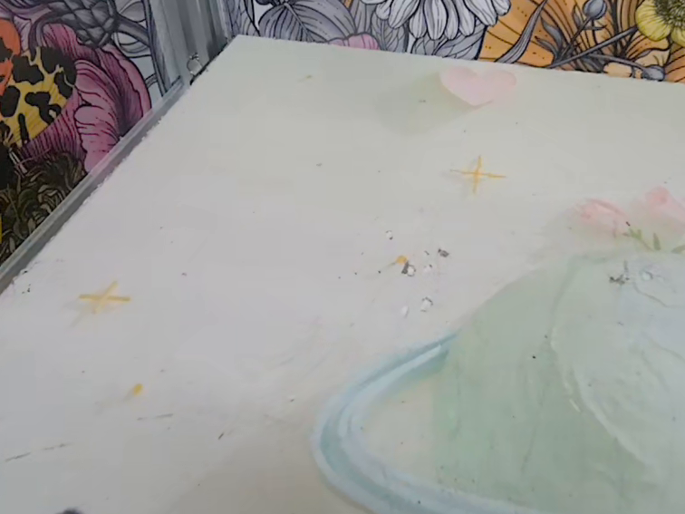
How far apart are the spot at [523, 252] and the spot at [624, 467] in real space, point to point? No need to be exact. Close to 4 in.
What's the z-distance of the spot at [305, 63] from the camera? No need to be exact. 17 in, roughly.
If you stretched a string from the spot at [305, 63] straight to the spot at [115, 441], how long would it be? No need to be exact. Best guess: 11 in.
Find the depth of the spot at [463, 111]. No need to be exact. Maybe 15 in.
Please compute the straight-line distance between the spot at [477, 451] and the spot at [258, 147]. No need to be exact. About 9 in.
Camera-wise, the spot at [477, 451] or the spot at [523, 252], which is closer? Closer: the spot at [477, 451]
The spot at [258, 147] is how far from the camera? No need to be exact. 15 in from the camera.
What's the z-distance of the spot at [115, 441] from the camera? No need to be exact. Maybe 10 in.
